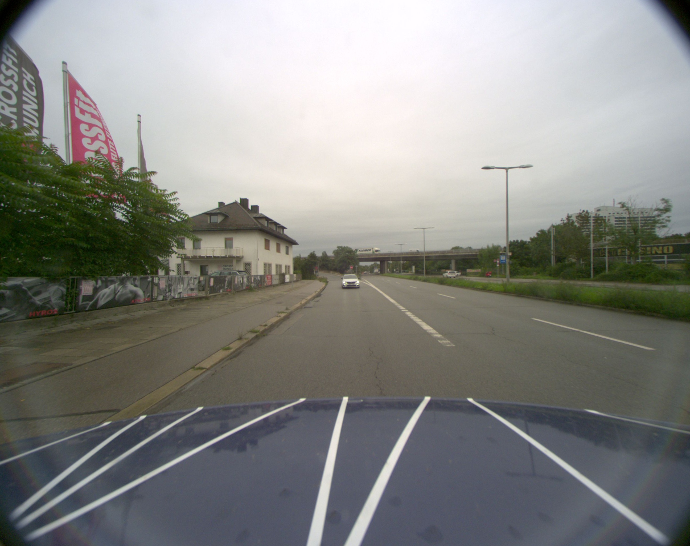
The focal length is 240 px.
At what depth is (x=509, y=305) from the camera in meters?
9.74

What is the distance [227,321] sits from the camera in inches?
316

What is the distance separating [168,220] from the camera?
8.88m

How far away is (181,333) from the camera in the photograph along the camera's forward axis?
21.0 ft

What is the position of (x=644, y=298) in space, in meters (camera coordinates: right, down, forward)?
(8.99, 0.67, 7.30)

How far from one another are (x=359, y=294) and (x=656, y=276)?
27.2 metres

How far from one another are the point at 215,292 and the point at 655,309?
17.1m

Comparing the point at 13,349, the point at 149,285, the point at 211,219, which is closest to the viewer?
the point at 13,349

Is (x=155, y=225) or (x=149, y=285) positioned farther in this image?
(x=149, y=285)

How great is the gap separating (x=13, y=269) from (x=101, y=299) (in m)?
2.19

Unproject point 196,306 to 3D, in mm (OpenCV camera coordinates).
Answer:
(-6705, 1383, 10844)

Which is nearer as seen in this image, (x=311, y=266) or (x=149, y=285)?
(x=149, y=285)

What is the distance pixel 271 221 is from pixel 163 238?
25487mm

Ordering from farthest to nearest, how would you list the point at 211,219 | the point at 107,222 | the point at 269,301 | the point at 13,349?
the point at 211,219 > the point at 269,301 > the point at 107,222 > the point at 13,349

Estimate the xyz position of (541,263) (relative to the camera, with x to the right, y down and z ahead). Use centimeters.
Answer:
(3331, -211, 4144)

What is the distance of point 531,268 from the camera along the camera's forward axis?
4214 centimetres

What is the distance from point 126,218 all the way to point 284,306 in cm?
657

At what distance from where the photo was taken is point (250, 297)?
15.2m

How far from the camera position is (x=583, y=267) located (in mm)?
29382

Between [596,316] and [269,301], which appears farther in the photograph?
[269,301]

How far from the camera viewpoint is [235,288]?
15621 millimetres

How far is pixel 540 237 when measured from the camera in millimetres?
43011

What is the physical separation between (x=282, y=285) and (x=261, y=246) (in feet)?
18.9
